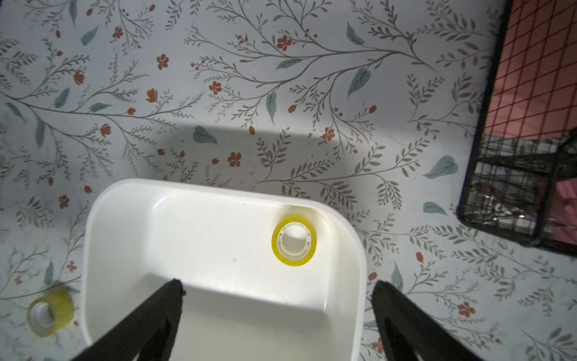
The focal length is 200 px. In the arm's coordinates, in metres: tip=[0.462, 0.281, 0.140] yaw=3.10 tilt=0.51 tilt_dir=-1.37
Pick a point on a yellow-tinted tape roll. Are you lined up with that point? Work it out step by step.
Yellow-tinted tape roll: at (291, 218)
Going straight down, the gripper lands at: (296, 232)
Offset right in the image ≈ -0.005 m
Offset up in the image ≈ 0.016 m
Image right, in the arm's axes = (cos(yaw), sin(yaw)) = (cos(3.10), sin(3.10)) = (-0.999, 0.042)
Image up, in the arm's axes = (-sin(yaw), cos(yaw)) = (-0.042, -0.999)
Move = offset right × image right + offset up × image up = -0.005 × (-0.999, 0.042) + 0.016 × (-0.042, -0.999) = (0.004, -0.016) m
Goal = tip + move = (0.462, 0.281) + (0.004, -0.016) = (0.466, 0.265) m
Length of the move = √(0.004² + (-0.016)²) = 0.016 m
Lined up (within 0.02 m)? 0.016 < 0.02, so yes
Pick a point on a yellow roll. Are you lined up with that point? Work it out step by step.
Yellow roll: at (51, 310)
Going straight down, the gripper lands at: (296, 232)
Offset right in the image ≈ -0.302 m
Offset up in the image ≈ -0.101 m
Image right, in the arm's axes = (cos(yaw), sin(yaw)) = (cos(3.10), sin(3.10)) = (-0.999, 0.042)
Image up, in the arm's axes = (-sin(yaw), cos(yaw)) = (-0.042, -0.999)
Move = offset right × image right + offset up × image up = -0.302 × (-0.999, 0.042) + (-0.101) × (-0.042, -0.999) = (0.306, 0.088) m
Goal = tip + move = (0.462, 0.281) + (0.306, 0.088) = (0.768, 0.369) m
Length of the move = √(0.306² + 0.088²) = 0.318 m
Lined up (within 0.02 m)? 0.318 ≥ 0.02, so no
